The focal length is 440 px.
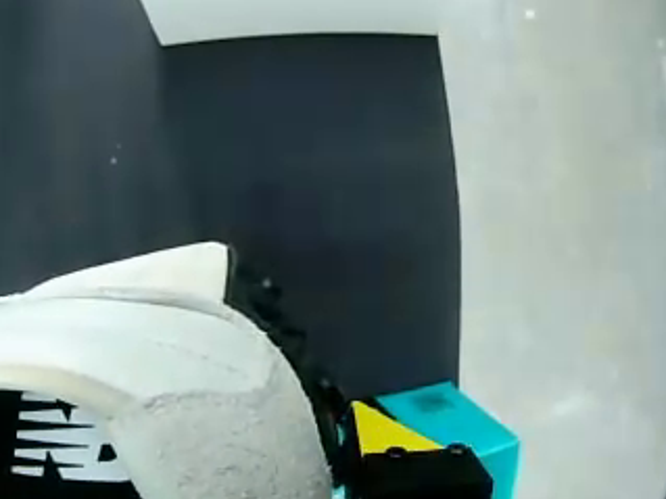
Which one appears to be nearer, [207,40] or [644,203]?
[207,40]

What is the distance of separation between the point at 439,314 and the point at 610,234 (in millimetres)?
1428

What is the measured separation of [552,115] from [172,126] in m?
1.42

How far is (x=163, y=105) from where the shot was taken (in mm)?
403

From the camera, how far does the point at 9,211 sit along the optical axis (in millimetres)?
372

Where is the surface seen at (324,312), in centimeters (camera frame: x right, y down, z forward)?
(-0.9, 6.6, 46.4)

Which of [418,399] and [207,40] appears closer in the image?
[207,40]

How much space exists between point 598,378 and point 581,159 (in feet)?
3.01

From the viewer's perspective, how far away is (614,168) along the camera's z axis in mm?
1500

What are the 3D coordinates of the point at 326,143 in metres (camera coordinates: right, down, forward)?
(-0.006, -0.110, 0.447)

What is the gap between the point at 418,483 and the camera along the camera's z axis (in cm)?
7.8

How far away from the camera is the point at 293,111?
43.5cm

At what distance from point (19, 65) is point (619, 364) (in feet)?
7.06

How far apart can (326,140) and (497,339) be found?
1.21m

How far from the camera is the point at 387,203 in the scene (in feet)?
1.54

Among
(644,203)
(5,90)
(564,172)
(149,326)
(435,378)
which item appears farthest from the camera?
(644,203)

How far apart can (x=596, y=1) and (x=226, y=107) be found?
1842 mm

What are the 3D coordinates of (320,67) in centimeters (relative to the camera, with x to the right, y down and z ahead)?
(-1.2, -19.0, 43.7)

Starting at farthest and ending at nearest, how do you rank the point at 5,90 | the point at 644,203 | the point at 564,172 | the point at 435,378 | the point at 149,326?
the point at 644,203, the point at 564,172, the point at 435,378, the point at 5,90, the point at 149,326

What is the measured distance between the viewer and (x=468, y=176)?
1346 mm

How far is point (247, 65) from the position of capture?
419 mm

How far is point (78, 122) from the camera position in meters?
0.38

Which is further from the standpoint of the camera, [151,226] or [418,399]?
[418,399]
